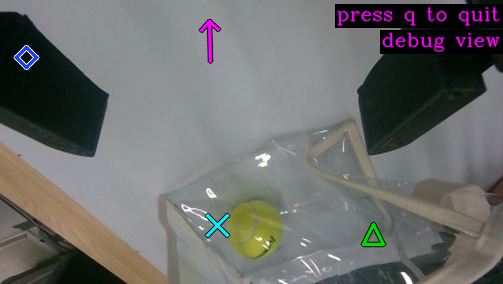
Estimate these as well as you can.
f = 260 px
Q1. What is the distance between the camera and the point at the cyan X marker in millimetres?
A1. 354 millimetres.

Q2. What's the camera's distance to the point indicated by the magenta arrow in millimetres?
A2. 223 millimetres.

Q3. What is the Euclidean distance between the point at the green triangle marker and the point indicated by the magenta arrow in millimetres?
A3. 357 millimetres.

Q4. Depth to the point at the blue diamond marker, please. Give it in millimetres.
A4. 66 millimetres.

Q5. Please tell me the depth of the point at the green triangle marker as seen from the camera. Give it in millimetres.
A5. 376 millimetres.

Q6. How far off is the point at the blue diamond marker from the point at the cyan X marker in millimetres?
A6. 318 millimetres.

